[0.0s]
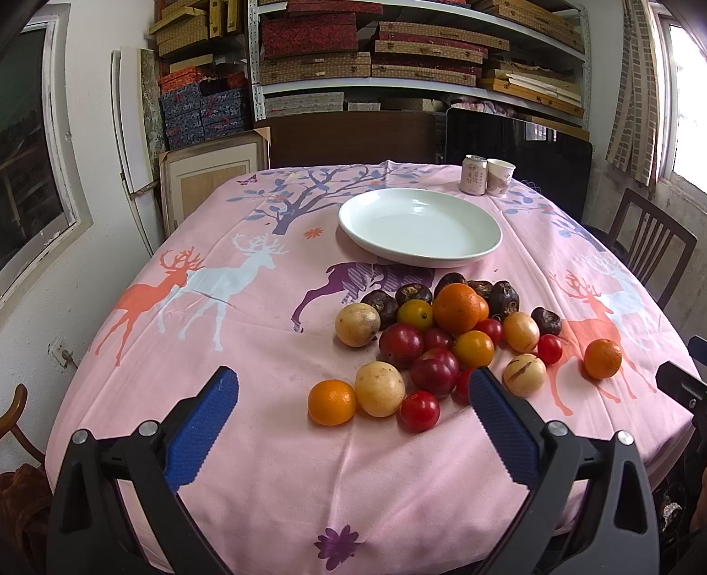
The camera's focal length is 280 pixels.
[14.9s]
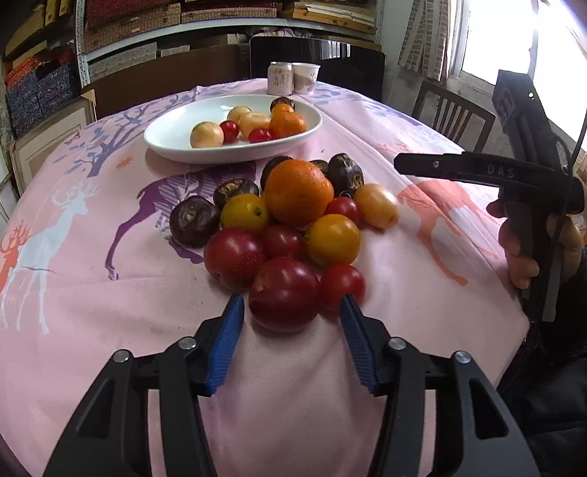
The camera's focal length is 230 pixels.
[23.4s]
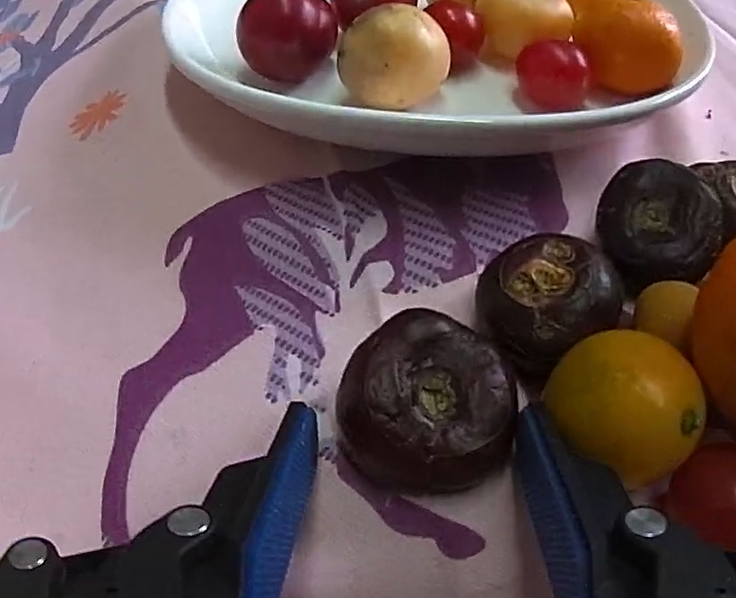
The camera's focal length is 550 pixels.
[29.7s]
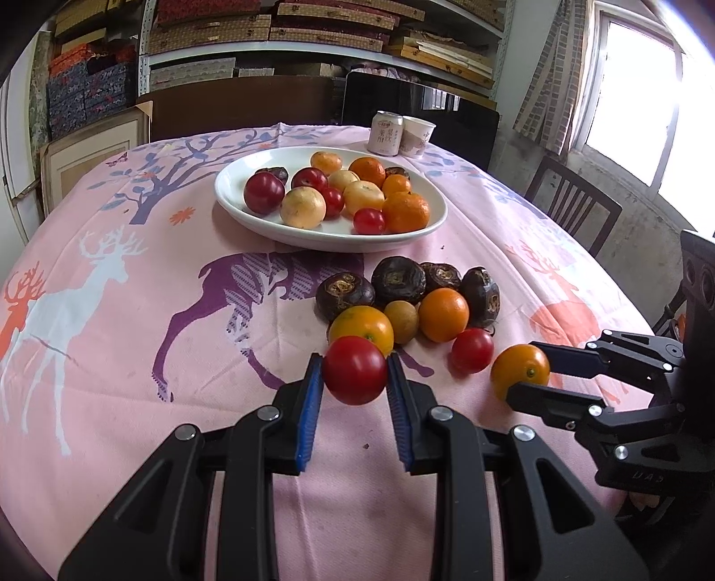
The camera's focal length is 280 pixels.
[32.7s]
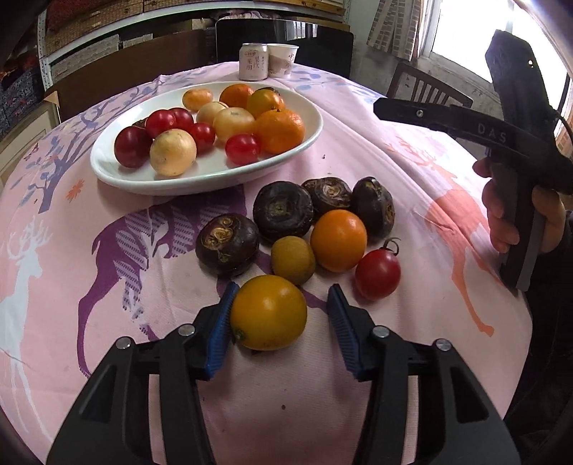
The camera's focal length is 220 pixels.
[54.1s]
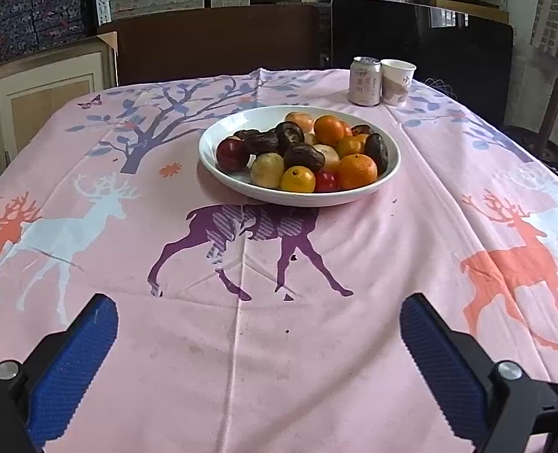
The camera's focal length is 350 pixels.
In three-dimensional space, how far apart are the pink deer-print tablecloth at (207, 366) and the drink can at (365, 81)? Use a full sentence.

Measured in 3D, the distance from the pink deer-print tablecloth at (207, 366) to the drink can at (365, 81) is 57.8 centimetres.

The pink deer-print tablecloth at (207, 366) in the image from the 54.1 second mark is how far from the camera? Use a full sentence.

The distance between the camera and the pink deer-print tablecloth at (207, 366) in the image from the 54.1 second mark comes out to 22.9 centimetres.

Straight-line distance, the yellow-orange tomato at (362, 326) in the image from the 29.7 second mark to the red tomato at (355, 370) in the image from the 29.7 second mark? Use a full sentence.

The 3D distance between the yellow-orange tomato at (362, 326) in the image from the 29.7 second mark and the red tomato at (355, 370) in the image from the 29.7 second mark comes to 3.9 centimetres.

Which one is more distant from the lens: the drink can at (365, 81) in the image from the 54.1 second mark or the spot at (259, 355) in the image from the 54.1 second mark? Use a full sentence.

Between the drink can at (365, 81) in the image from the 54.1 second mark and the spot at (259, 355) in the image from the 54.1 second mark, the one lying at greater depth is the drink can at (365, 81) in the image from the 54.1 second mark.

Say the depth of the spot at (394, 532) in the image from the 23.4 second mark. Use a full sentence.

The spot at (394, 532) in the image from the 23.4 second mark is at a depth of 12.0 centimetres.

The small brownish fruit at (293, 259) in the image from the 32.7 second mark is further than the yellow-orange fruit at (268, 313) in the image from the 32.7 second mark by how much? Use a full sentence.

With the yellow-orange fruit at (268, 313) in the image from the 32.7 second mark set to zero depth, the small brownish fruit at (293, 259) in the image from the 32.7 second mark sits at 2.6 centimetres.

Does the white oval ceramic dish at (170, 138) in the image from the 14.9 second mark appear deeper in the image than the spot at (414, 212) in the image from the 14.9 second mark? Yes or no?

yes

